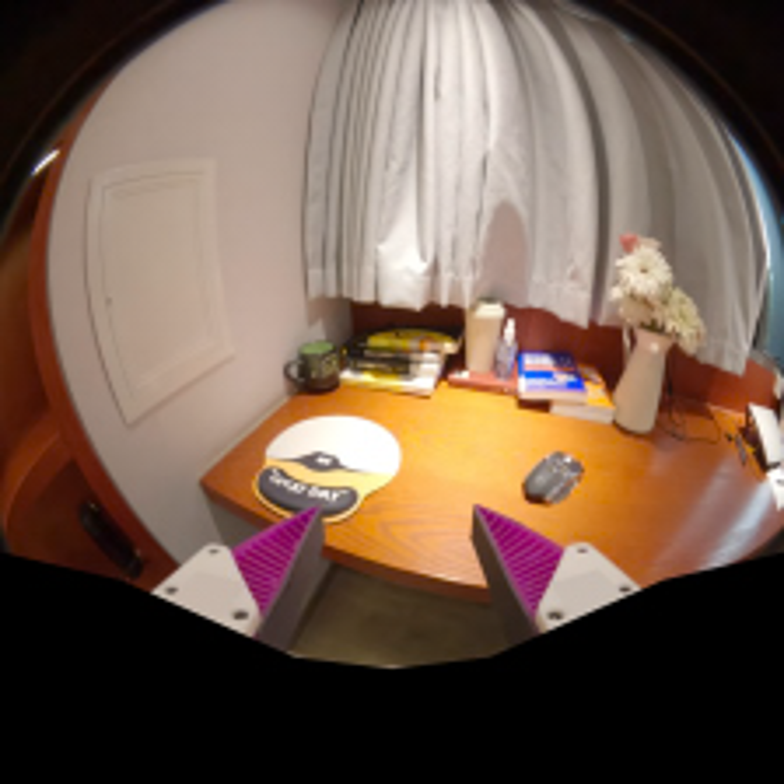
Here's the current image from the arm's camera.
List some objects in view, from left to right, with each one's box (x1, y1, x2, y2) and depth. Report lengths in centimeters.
1. mouse pad: [252, 416, 402, 522], 47.3 cm
2. dark green mug: [284, 340, 340, 392], 64.1 cm
3. book: [340, 368, 441, 396], 68.9 cm
4. book: [346, 354, 441, 374], 68.3 cm
5. book: [354, 329, 462, 354], 69.4 cm
6. book: [448, 368, 518, 396], 67.2 cm
7. cream cylindrical container: [466, 298, 504, 374], 62.6 cm
8. clear spray bottle: [494, 318, 518, 378], 63.0 cm
9. book: [518, 350, 588, 402], 61.4 cm
10. black computer mouse: [525, 452, 584, 504], 37.9 cm
11. book: [550, 364, 616, 424], 53.1 cm
12. white flower vase: [612, 329, 672, 434], 47.0 cm
13. white flower: [620, 294, 654, 326], 40.8 cm

